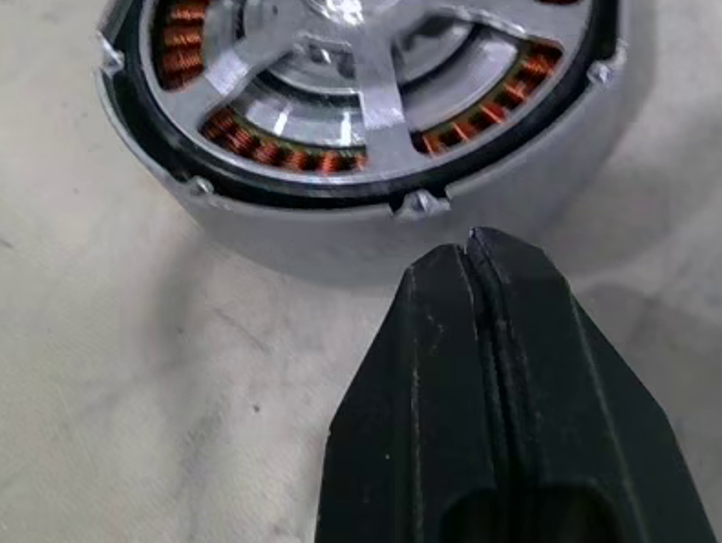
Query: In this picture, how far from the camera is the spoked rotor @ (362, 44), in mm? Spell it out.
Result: One hundred fifteen millimetres
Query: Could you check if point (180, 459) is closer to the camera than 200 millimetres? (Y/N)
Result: Y
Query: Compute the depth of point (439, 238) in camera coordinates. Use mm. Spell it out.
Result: One hundred fifteen millimetres
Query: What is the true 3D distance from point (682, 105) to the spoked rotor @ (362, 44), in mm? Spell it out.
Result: Fifty-eight millimetres
